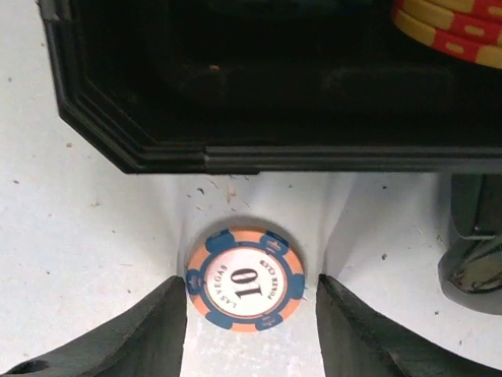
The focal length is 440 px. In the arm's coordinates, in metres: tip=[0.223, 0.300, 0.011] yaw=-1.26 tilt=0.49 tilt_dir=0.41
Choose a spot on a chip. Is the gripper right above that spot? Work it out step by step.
Chip: at (244, 267)
Going straight down, the gripper lands at: (251, 285)
Gap right in the image ≈ -0.002 m
Gap up in the image ≈ 0.007 m
Image right, in the arm's axes = (cos(yaw), sin(yaw)) = (cos(-1.26), sin(-1.26)) = (0.306, -0.952)
Image up, in the arm's axes = (-sin(yaw), cos(yaw)) = (0.952, 0.306)
Move = gap right × image right + gap up × image up = -0.002 × (0.306, -0.952) + 0.007 × (0.952, 0.306) = (0.006, 0.004) m
Goal = tip + move = (0.223, 0.300) + (0.006, 0.004) = (0.229, 0.304) m
Distance to move = √(0.006² + 0.004²) = 0.007 m
Lined up (within 0.02 m)? 0.007 < 0.02, so yes
